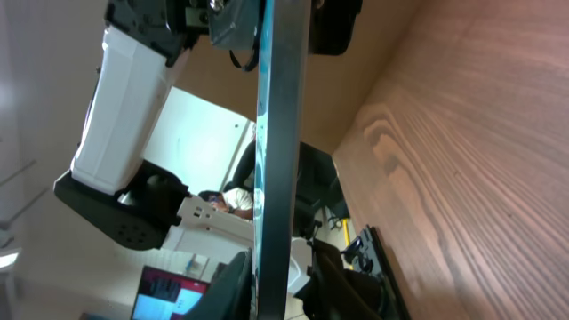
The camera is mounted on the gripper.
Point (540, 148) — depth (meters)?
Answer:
0.323 meters
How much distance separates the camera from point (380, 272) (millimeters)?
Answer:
471 millimeters
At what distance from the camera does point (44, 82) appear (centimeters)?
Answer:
227.4 centimeters
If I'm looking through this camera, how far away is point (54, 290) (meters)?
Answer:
3.100 meters
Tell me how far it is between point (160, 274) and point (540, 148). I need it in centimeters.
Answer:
160.7 centimeters
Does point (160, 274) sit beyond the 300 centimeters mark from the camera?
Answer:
No
